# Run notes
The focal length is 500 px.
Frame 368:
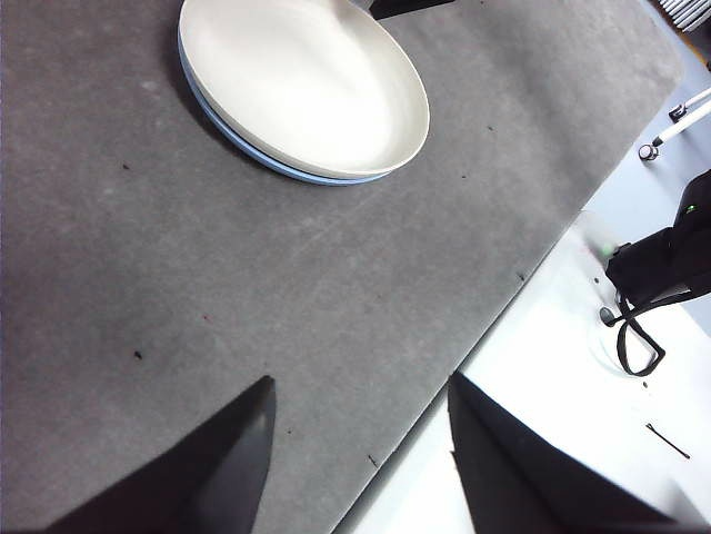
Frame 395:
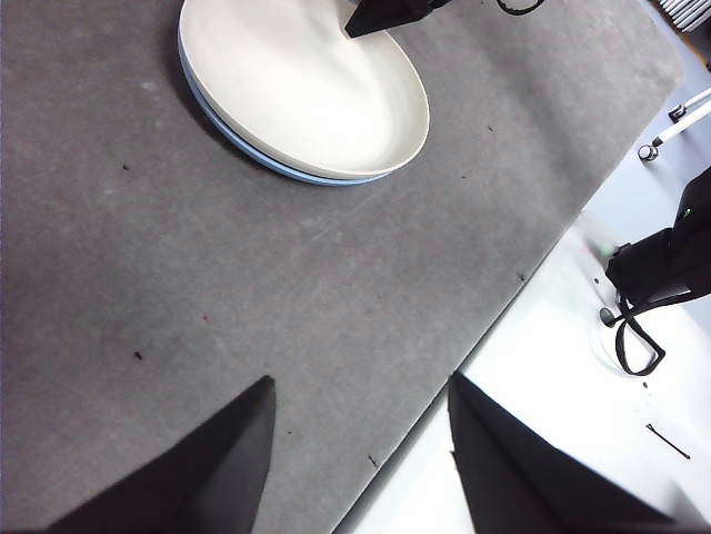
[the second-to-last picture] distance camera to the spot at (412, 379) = 36.4 centimeters
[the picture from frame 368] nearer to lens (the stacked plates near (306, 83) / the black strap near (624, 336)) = the stacked plates
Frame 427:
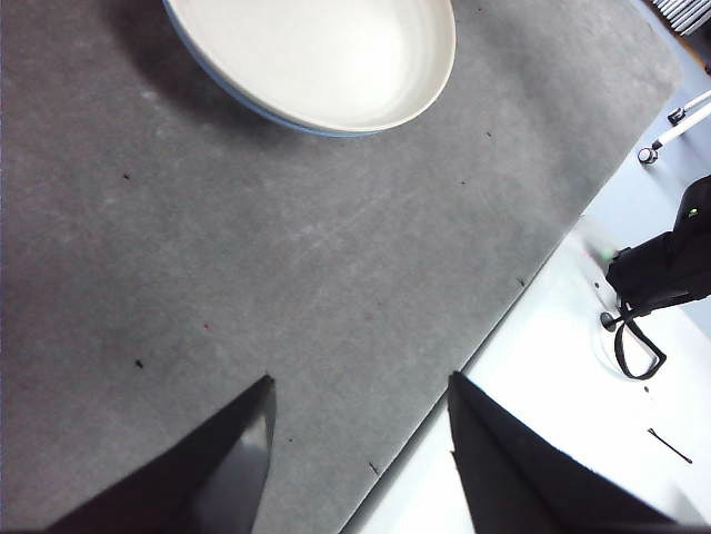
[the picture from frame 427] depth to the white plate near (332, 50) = 39.8 centimeters
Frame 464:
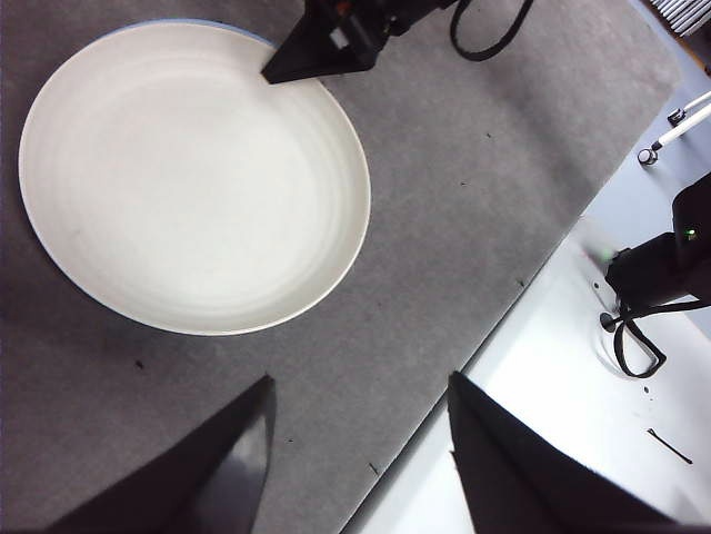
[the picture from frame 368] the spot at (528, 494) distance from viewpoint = 7.5 centimeters
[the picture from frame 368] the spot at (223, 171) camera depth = 35.3 centimeters
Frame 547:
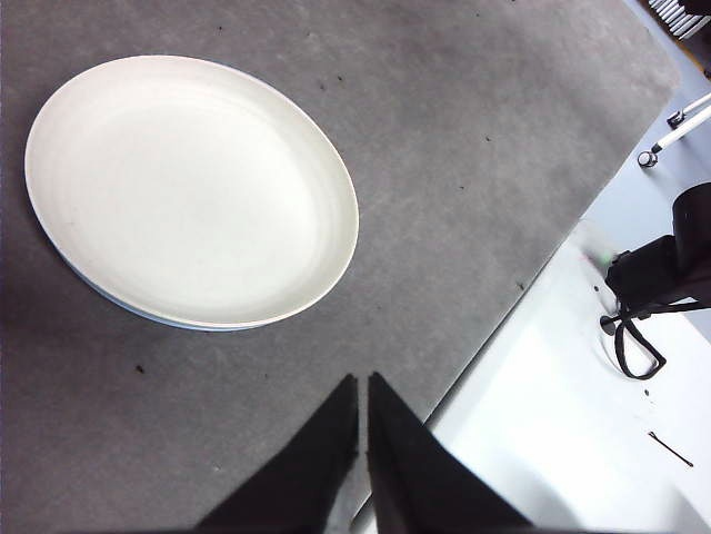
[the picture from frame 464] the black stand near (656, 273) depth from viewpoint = 47.1 centimeters
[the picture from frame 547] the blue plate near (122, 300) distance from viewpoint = 28.2 centimeters
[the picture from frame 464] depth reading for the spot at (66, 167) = 30.0 centimeters
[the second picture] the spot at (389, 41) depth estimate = 45.6 centimeters
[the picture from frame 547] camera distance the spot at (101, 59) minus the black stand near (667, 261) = -11.2 centimeters
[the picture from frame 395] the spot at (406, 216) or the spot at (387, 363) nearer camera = the spot at (387, 363)
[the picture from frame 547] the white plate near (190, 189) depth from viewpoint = 34.2 centimeters
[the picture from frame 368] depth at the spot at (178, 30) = 34.5 centimeters
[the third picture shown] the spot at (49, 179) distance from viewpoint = 30.0 centimeters
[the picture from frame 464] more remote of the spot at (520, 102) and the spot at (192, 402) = the spot at (520, 102)
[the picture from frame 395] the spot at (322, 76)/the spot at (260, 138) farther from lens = the spot at (322, 76)
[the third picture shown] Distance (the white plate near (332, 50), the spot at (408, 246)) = 16.5 centimeters
